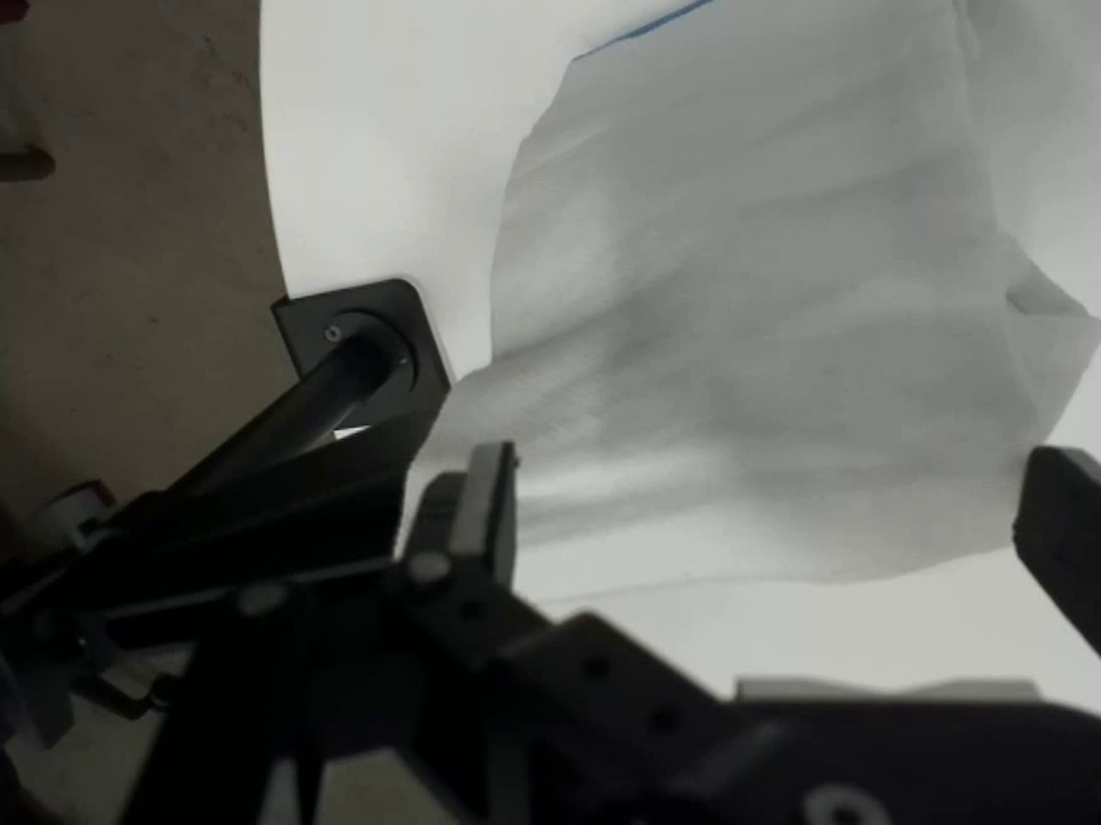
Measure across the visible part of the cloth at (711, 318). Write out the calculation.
Real size: about 14.4 cm
Edges: (433, 431), (994, 204)
Size in the image = sqrt((994 - 433)^2 + (431 - 204)^2) = 605 px
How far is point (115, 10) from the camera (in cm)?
127.5
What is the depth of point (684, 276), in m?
0.217
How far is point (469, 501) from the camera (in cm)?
13.5
